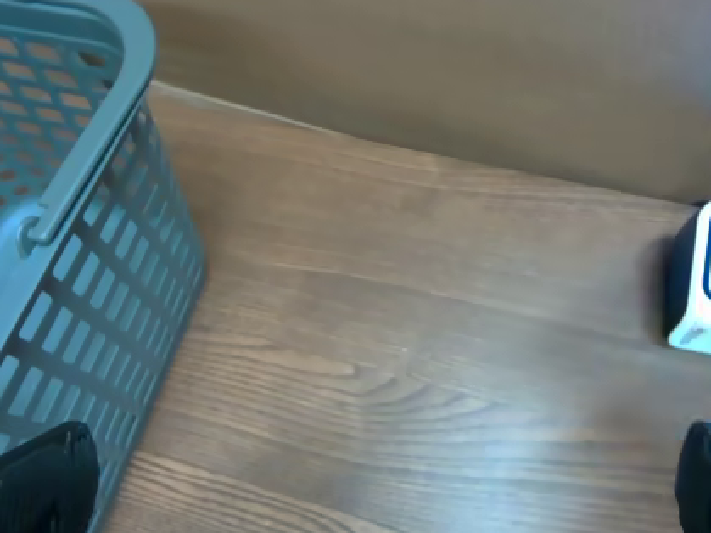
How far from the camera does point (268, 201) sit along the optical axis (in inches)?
24.01

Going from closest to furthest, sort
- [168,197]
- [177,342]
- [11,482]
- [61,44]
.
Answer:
[11,482] < [61,44] < [168,197] < [177,342]

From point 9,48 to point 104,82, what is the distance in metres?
0.08

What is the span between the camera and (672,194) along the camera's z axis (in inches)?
22.37

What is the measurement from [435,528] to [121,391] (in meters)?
0.28

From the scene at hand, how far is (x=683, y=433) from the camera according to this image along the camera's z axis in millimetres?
474

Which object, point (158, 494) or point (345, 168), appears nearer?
point (158, 494)

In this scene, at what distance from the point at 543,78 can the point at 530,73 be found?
0.01 m

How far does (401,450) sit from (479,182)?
0.970ft

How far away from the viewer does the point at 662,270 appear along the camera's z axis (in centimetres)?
54.1

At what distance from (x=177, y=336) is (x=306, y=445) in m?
0.15

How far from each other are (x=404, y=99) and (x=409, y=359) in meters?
0.27

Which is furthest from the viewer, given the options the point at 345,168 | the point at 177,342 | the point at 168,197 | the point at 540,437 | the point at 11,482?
the point at 345,168

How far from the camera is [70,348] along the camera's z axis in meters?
0.34

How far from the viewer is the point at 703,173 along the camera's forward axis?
1.731ft

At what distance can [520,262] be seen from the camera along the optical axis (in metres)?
0.56

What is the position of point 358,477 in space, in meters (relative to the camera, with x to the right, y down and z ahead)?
(0.003, 0.183, 0.479)

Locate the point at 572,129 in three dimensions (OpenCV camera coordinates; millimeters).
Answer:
(216, -136, 535)

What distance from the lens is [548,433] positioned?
483 millimetres

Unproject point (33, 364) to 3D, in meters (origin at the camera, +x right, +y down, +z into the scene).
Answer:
(-0.176, 0.053, 0.308)

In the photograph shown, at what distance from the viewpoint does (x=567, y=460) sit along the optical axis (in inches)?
18.58

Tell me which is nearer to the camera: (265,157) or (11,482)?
(11,482)
